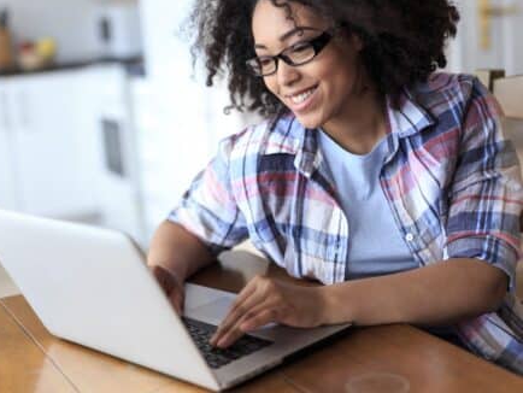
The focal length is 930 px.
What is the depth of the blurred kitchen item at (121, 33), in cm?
486.7
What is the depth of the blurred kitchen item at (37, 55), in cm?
492.6
